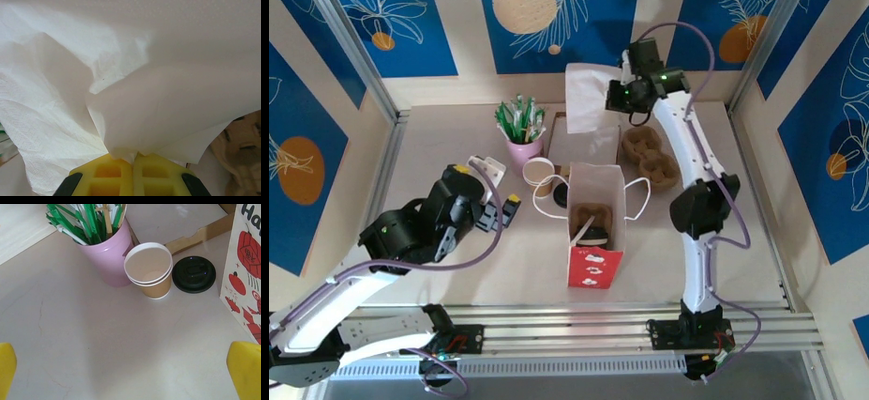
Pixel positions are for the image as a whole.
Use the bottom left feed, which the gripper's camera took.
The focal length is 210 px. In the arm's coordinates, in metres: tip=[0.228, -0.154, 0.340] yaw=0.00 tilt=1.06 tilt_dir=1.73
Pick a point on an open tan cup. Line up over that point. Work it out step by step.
Open tan cup: pixel (150, 270)
Going straight down, the gripper lands at: (176, 398)
Gap right in the image ≈ -0.009 m
Gap up in the image ≈ 0.192 m
Image right, in the arm's axes = (cos(yaw), sin(yaw)) = (cos(0.00), sin(0.00)) = (1.000, 0.000)
Image up, in the arm's axes = (-sin(yaw), cos(yaw)) = (0.000, 1.000)
Move = gap right × image right + gap up × image up = -0.009 × (1.000, 0.000) + 0.192 × (0.000, 1.000) = (-0.009, 0.192) m
Goal = tip + move = (0.228, -0.154) + (-0.009, 0.192) = (0.219, 0.038) m
Distance to move = √((-0.009)² + 0.192²) = 0.192 m
Lined up already (within 0.02 m)? 0.192 ≥ 0.02, so no
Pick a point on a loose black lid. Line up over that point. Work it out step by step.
Loose black lid: pixel (194, 274)
Going straight down, the gripper lands at: (176, 398)
Gap right in the image ≈ 0.071 m
Gap up in the image ≈ 0.218 m
Image right, in the arm's axes = (cos(yaw), sin(yaw)) = (cos(0.00), sin(0.00)) = (1.000, 0.000)
Image up, in the arm's axes = (-sin(yaw), cos(yaw)) = (0.000, 1.000)
Move = gap right × image right + gap up × image up = 0.071 × (1.000, 0.000) + 0.218 × (0.000, 1.000) = (0.071, 0.218) m
Goal = tip + move = (0.228, -0.154) + (0.071, 0.218) = (0.299, 0.064) m
Distance to move = √(0.071² + 0.218²) = 0.229 m
Lined up already (within 0.02 m)? 0.229 ≥ 0.02, so no
